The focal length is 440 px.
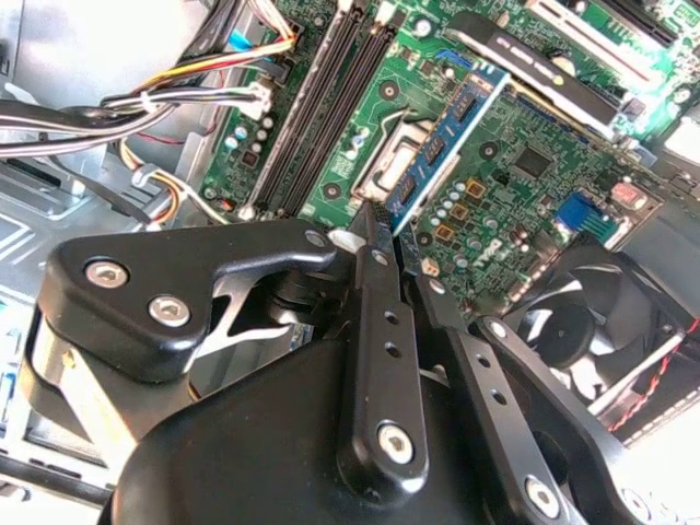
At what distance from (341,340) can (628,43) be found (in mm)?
260

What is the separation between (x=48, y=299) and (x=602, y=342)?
0.746 ft

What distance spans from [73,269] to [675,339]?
206 millimetres

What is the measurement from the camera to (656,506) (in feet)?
0.265

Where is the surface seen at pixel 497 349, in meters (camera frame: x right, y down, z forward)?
(0.039, 0.024, 0.113)

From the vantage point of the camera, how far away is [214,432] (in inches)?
2.43

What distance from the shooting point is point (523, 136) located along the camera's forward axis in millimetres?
275

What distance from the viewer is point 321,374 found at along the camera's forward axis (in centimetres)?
8.1

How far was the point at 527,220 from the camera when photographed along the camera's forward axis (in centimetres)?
30.4

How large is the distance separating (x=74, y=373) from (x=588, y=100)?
22.1 centimetres

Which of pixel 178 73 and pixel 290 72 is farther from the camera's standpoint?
pixel 290 72

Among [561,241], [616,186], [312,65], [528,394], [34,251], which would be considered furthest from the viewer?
[561,241]

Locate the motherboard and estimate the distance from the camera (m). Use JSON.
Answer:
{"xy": [526, 164], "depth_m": 0.283}

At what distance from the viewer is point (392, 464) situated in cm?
6.2

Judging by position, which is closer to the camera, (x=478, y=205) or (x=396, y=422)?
(x=396, y=422)

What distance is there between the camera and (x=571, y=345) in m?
0.222

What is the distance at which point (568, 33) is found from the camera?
0.764ft

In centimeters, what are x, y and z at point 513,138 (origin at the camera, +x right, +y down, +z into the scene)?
(10.5, -7.7, 27.6)
